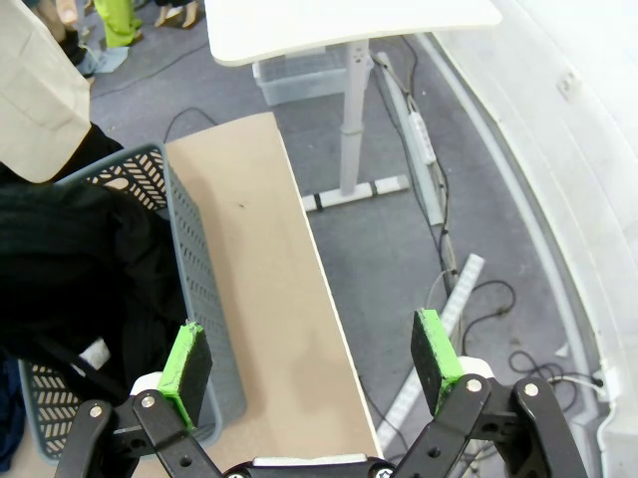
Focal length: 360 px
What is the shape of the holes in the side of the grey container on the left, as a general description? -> Elongated slots
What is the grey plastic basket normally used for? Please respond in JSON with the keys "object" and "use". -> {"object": "grey plastic basket", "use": "holding and carrying items such as clothes"}
Camera distance of the basket at (188, 269), in meters? -> 0.31 metres.
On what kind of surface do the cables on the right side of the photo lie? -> The cables lie on a grey floor.
